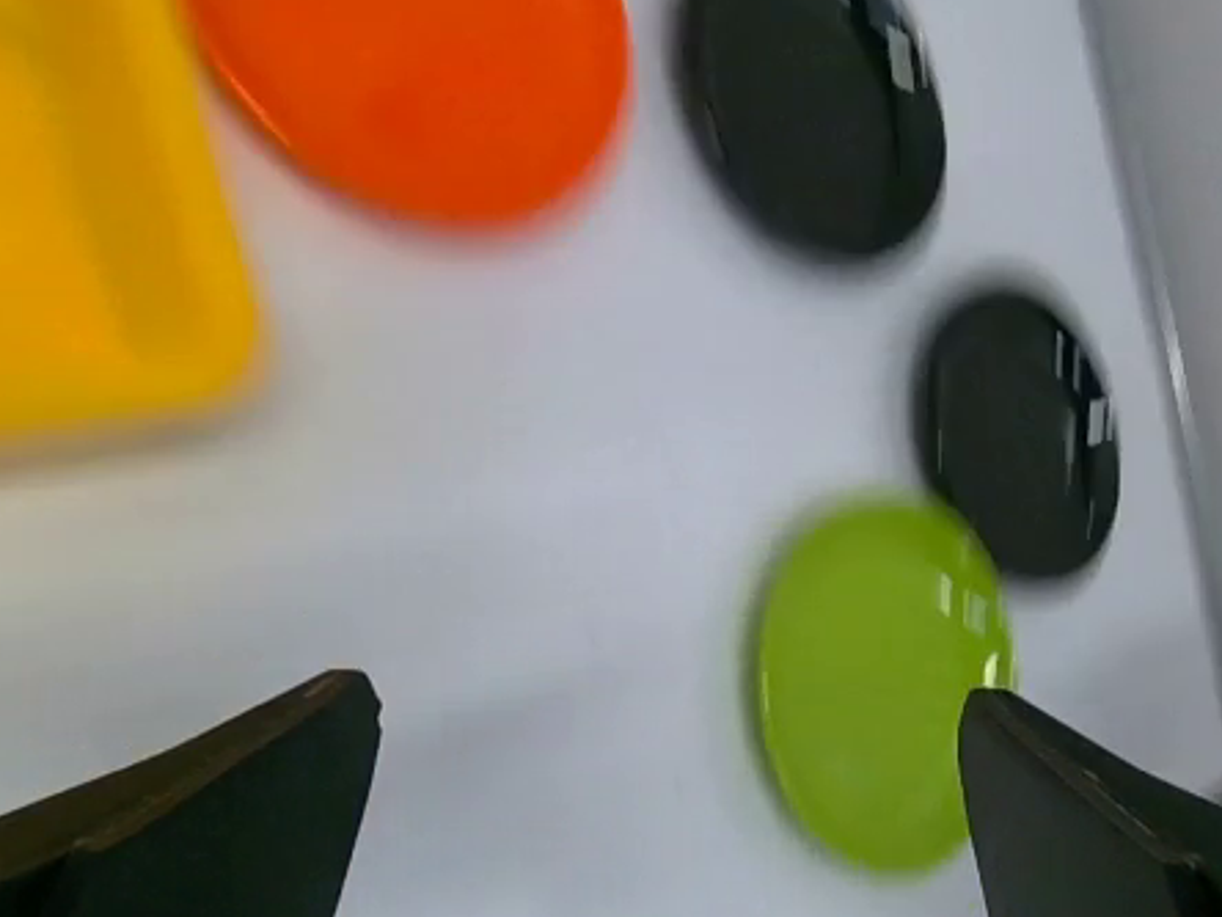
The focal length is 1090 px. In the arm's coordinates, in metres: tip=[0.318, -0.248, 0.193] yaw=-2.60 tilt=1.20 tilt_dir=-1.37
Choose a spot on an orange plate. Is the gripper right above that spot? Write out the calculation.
Orange plate: pixel (433, 56)
Spot straight below the gripper: (244, 738)
Error right in the image ~ 0.034 m
Error up in the image ~ 0.210 m
Image right, in the arm's axes = (cos(yaw), sin(yaw)) = (cos(-2.60), sin(-2.60)) = (-0.857, -0.516)
Image up, in the arm's axes = (-sin(yaw), cos(yaw)) = (0.516, -0.857)
Move = error right * image right + error up * image up = 0.034 * (-0.857, -0.516) + 0.210 * (0.516, -0.857) = (0.079, -0.198) m
Goal = tip + move = (0.318, -0.248) + (0.079, -0.198) = (0.397, -0.446) m
Length of the move = sqrt(0.079**2 + (-0.198)**2) = 0.213 m
Lined up (within 0.02 m)? 0.213 >= 0.02, so no
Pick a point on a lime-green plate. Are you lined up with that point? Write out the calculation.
Lime-green plate: pixel (884, 626)
Spot straight below the gripper: (244, 738)
Error right in the image ~ 0.249 m
Error up in the image ~ 0.055 m
Image right, in the arm's axes = (cos(yaw), sin(yaw)) = (cos(-2.60), sin(-2.60)) = (-0.857, -0.516)
Image up, in the arm's axes = (-sin(yaw), cos(yaw)) = (0.516, -0.857)
Move = error right * image right + error up * image up = 0.249 * (-0.857, -0.516) + 0.055 * (0.516, -0.857) = (-0.185, -0.176) m
Goal = tip + move = (0.318, -0.248) + (-0.185, -0.176) = (0.133, -0.424) m
Length of the move = sqrt((-0.185)**2 + (-0.176)**2) = 0.255 m
Lined up (within 0.02 m)? 0.255 >= 0.02, so no
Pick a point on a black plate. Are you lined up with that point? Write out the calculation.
Black plate: pixel (805, 83)
Spot straight below the gripper: (244, 738)
Error right in the image ~ 0.195 m
Error up in the image ~ 0.274 m
Image right, in the arm's axes = (cos(yaw), sin(yaw)) = (cos(-2.60), sin(-2.60)) = (-0.857, -0.516)
Image up, in the arm's axes = (-sin(yaw), cos(yaw)) = (0.516, -0.857)
Move = error right * image right + error up * image up = 0.195 * (-0.857, -0.516) + 0.274 * (0.516, -0.857) = (-0.026, -0.335) m
Goal = tip + move = (0.318, -0.248) + (-0.026, -0.335) = (0.292, -0.583) m
Length of the move = sqrt((-0.026)**2 + (-0.335)**2) = 0.336 m
Lined up (within 0.02 m)? 0.336 >= 0.02, so no
